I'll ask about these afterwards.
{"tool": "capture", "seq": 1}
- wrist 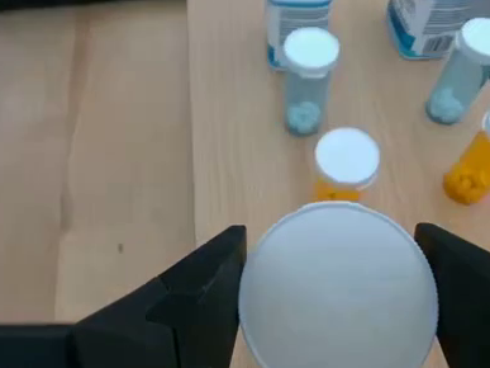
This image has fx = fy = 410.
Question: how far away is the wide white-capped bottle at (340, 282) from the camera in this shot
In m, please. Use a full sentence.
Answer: Relative to the camera, the wide white-capped bottle at (340, 282) sits at a depth of 0.089 metres.

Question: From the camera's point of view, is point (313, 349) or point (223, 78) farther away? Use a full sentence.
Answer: Comparing how far point (223, 78) and point (313, 349) are from the camera, the farther is point (223, 78).

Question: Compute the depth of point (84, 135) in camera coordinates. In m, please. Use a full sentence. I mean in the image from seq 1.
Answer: In camera coordinates, point (84, 135) has a depth of 0.303 metres.

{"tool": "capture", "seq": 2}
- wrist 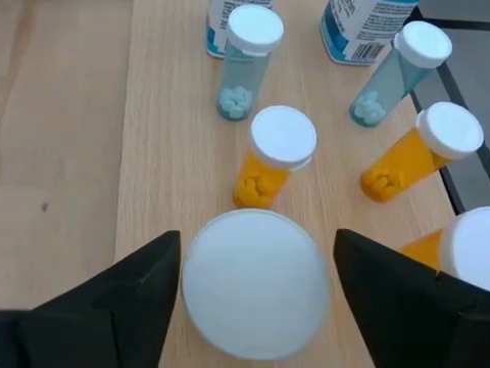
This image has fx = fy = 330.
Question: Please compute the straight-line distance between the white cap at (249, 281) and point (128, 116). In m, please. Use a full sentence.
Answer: Measured in 3D, the distance from the white cap at (249, 281) to point (128, 116) is 0.138 metres.

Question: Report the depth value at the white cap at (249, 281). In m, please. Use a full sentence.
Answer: The white cap at (249, 281) lies at roughly 0.090 metres from the camera.

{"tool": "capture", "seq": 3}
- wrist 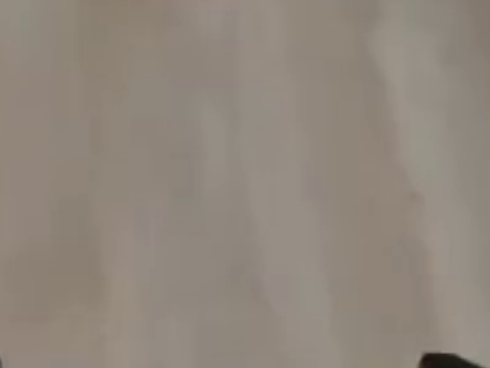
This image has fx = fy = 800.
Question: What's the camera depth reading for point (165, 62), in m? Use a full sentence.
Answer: Seen from the camera, point (165, 62) lies at a depth of 0.342 metres.

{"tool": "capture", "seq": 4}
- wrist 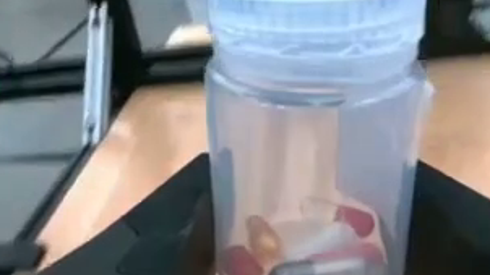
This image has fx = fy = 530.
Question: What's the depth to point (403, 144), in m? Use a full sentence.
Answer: The camera is separated from point (403, 144) by 0.077 metres.

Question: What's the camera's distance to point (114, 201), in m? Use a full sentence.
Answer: Along the camera's viewing axis, point (114, 201) is 0.445 metres out.

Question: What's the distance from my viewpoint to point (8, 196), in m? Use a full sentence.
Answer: The range from the camera to point (8, 196) is 1.995 metres.

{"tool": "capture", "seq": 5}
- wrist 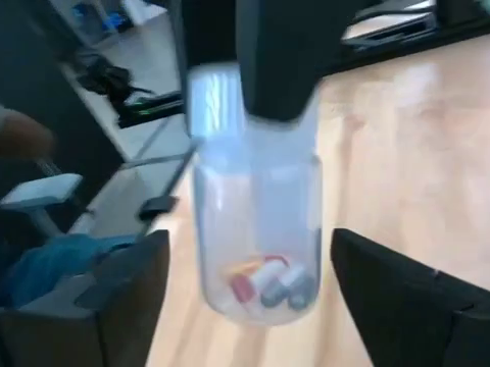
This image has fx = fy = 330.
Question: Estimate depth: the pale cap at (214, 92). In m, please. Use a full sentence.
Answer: The camera is separated from the pale cap at (214, 92) by 0.087 metres.

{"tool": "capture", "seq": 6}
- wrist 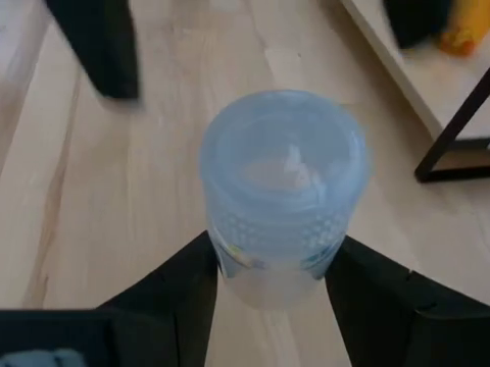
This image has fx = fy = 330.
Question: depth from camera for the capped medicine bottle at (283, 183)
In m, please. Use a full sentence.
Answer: The capped medicine bottle at (283, 183) lies at roughly 0.055 metres from the camera.

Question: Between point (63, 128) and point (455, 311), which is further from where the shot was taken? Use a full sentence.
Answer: Between point (455, 311) and point (63, 128), the greater distance from the camera belongs to point (63, 128).

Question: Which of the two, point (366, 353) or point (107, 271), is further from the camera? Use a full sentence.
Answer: Between point (366, 353) and point (107, 271), the one lying at greater depth is point (107, 271).

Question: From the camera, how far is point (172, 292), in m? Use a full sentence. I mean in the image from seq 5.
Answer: From the lens, point (172, 292) is about 0.315 metres away.

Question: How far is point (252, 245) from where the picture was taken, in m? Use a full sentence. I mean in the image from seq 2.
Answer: Along the camera's viewing axis, point (252, 245) is 0.094 metres out.

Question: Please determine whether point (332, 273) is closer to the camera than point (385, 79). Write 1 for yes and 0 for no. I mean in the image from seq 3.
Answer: 1

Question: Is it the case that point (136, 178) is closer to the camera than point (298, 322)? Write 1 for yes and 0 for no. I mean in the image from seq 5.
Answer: 0

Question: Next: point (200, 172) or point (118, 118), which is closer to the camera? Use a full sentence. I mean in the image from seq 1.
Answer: Between point (200, 172) and point (118, 118), the one that comes first in depth is point (200, 172).

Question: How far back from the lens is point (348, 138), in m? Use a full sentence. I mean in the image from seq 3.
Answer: By my estimate, point (348, 138) is 0.360 metres from the camera.

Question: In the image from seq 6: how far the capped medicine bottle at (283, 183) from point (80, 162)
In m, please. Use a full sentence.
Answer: The actual distance between the capped medicine bottle at (283, 183) and point (80, 162) is close to 0.239 metres.

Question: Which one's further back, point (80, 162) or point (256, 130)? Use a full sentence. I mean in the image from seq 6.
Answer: Of point (80, 162) and point (256, 130), the one farther from the camera is point (80, 162).

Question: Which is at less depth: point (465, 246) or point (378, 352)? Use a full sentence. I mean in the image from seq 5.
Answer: Of the two, point (465, 246) and point (378, 352), the one nearest the camera is point (378, 352).

